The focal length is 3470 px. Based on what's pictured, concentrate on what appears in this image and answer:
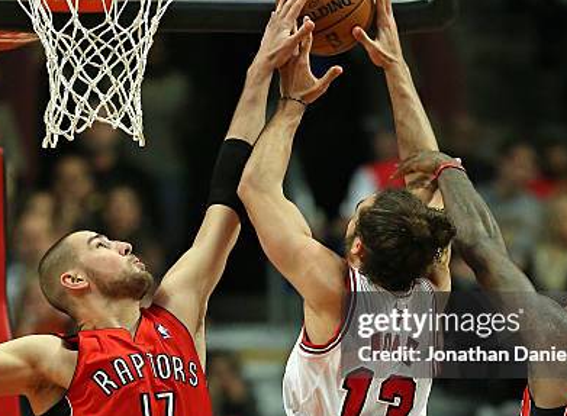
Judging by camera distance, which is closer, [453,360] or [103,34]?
[103,34]

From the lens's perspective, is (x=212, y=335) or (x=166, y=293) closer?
(x=166, y=293)

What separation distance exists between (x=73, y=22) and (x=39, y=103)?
11.9 metres

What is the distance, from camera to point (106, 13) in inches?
445

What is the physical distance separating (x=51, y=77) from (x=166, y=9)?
0.46 meters

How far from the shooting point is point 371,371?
10.8 m

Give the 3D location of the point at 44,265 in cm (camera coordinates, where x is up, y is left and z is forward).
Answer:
(-19, 77, 1121)

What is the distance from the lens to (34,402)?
10734 millimetres

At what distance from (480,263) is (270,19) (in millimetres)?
1233

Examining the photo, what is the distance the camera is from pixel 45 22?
37.0ft

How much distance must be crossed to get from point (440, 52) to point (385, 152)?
3770 millimetres

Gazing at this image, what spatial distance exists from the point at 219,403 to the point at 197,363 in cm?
810

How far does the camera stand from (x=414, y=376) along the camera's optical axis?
10.9m

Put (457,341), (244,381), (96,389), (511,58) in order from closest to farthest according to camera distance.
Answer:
1. (96,389)
2. (457,341)
3. (244,381)
4. (511,58)

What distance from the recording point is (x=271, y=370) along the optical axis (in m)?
21.4

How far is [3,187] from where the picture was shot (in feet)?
45.6

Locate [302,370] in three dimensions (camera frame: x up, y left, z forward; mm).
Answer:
(-507, -59, 10811)

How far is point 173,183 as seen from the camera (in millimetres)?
22809

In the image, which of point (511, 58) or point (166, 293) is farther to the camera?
point (511, 58)

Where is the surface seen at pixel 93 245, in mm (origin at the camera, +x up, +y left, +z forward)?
(-121, 611, 11136)

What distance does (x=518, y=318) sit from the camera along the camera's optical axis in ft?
36.0

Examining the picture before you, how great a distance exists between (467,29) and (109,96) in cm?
1635

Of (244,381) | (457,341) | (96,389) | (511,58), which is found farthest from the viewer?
(511,58)
